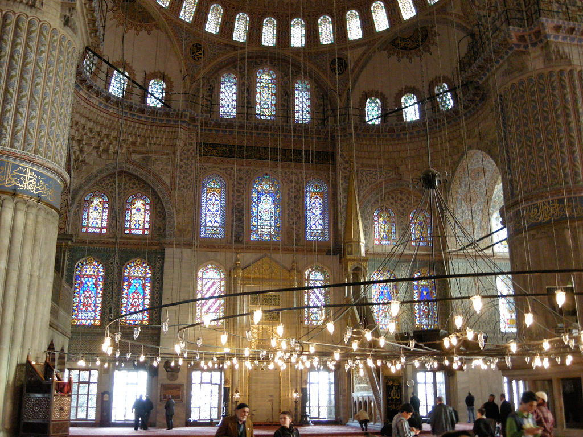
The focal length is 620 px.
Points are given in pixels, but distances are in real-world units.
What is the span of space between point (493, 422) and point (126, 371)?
30.6 feet

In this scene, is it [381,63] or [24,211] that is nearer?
[24,211]

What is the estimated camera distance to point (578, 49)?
12992 millimetres

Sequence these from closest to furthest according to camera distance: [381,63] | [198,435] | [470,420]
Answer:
[198,435] < [470,420] < [381,63]

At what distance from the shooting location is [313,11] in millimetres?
19203

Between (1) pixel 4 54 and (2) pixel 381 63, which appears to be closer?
(1) pixel 4 54

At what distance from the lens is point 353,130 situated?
17000mm

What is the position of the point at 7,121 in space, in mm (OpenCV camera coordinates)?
(-4617, -1576, 10117)

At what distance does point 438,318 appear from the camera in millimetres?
16969

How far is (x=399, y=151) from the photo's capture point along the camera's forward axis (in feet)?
59.8

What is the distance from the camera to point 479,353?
10.7 meters

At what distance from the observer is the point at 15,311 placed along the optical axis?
962cm

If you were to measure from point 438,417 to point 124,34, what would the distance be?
13471 mm

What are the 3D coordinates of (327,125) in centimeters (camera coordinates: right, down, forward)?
(105, -275, 1841)

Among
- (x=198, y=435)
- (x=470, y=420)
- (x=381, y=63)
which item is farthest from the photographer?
(x=381, y=63)

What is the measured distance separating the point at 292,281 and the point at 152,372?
4.42 m

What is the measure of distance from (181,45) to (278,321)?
27.8 ft

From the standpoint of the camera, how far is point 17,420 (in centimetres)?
942

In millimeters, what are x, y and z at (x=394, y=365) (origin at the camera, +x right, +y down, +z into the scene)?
(2398, 3415, 14461)

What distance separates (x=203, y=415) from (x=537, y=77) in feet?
37.4

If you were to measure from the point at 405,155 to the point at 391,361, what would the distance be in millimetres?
6801

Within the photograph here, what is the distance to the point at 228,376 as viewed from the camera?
1642 centimetres
